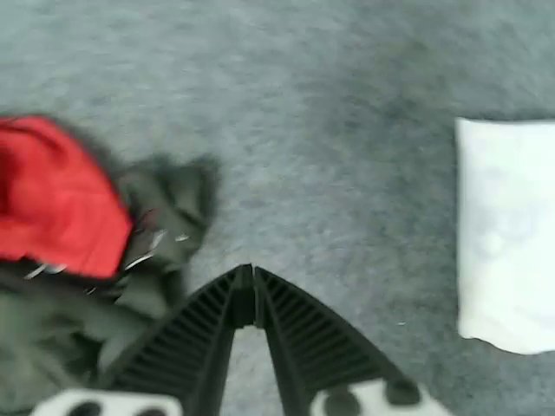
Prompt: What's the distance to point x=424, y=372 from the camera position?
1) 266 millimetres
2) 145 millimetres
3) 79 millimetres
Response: 1)

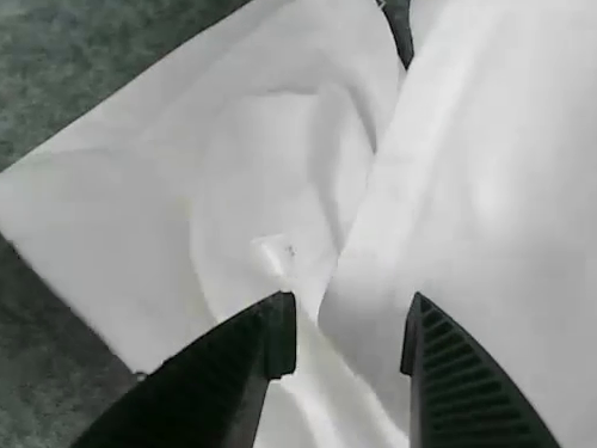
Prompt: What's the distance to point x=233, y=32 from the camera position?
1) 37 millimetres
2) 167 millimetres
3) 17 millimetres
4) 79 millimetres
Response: 2)

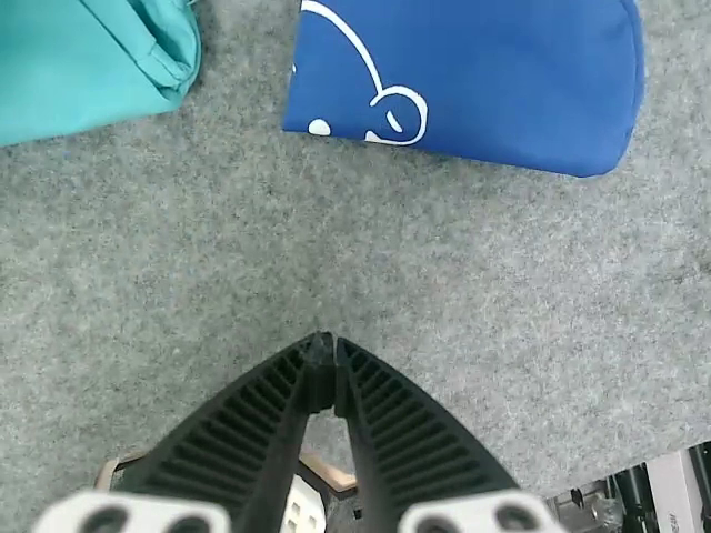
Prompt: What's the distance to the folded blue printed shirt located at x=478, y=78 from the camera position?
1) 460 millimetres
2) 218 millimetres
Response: 2)

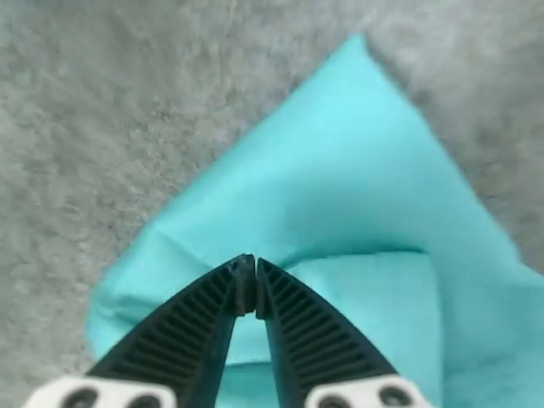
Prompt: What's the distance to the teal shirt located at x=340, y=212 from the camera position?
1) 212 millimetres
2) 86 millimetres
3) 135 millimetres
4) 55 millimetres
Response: 3)

